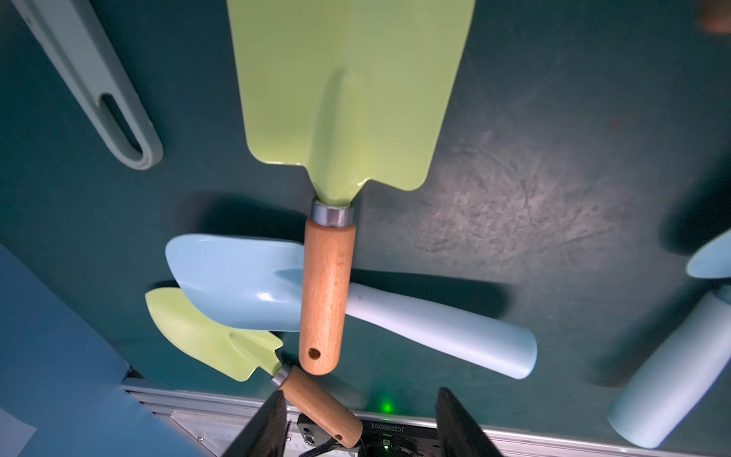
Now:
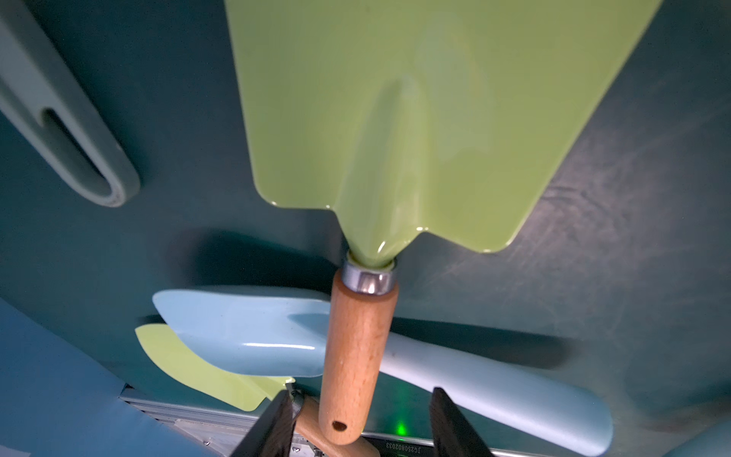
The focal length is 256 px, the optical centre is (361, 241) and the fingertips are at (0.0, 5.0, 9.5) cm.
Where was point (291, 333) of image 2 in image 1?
[276, 282]
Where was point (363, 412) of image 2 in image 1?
[333, 340]
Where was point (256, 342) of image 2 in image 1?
[247, 289]
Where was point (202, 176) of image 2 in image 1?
[210, 145]
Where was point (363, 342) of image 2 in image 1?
[328, 268]
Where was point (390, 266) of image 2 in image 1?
[347, 206]
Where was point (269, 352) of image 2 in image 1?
[258, 303]
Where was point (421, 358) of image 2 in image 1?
[382, 300]
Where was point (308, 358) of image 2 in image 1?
[291, 307]
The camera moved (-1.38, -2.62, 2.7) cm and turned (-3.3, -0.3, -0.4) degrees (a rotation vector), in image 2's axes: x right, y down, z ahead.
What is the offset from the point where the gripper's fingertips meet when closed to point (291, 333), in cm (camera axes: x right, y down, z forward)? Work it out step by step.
In image 1: (276, 282)
Lens distortion: small
Without the rotation = (276, 282) rotated by (3.3, 0.3, 0.4) degrees = (278, 266)
Parallax in y = 266 - 333 = -67 px
Pixels from centre = 266 - 241 = 25 px
Depth = (focal length * move down - pixels from centre * move ahead) / parallax = (256 * (-2.62) - 25 * 2.7) / (-67) = (-670.72 - 67.5) / (-67) = -738.22 / (-67) = 11.0 cm
Right of the camera: about -3.0 cm
Down from the camera: about 3.7 cm
From the fingertips = (right, down, depth) - fingertips = (-3.0, 3.7, 11.0) - (0.0, 5.0, 9.5) = (-3.0, -1.3, 1.5) cm
Is that point where the fingertips would close? no
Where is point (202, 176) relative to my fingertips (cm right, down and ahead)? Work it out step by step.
In image 1: (210, 145)
Lens distortion: small, but non-square pixels can throw off triangulation
Estimated depth: about 8.2 cm
Right of the camera: about -5.1 cm
Down from the camera: about -1.9 cm
From the fingertips = (right, down, depth) - fingertips = (-5.1, -1.9, 8.2) - (0.0, 5.0, 9.5) = (-5.1, -6.9, -1.3) cm
Is that point where the fingertips would close? no
